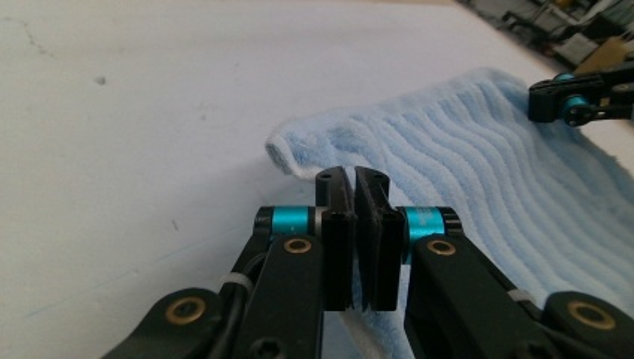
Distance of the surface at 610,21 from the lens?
I'd estimate 2784 millimeters.
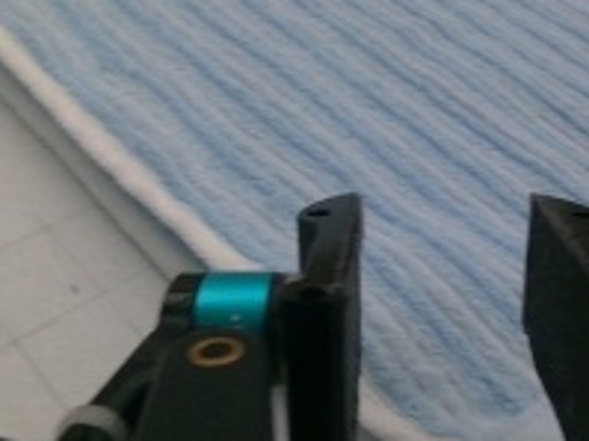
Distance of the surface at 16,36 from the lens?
I'd estimate 209 millimeters.
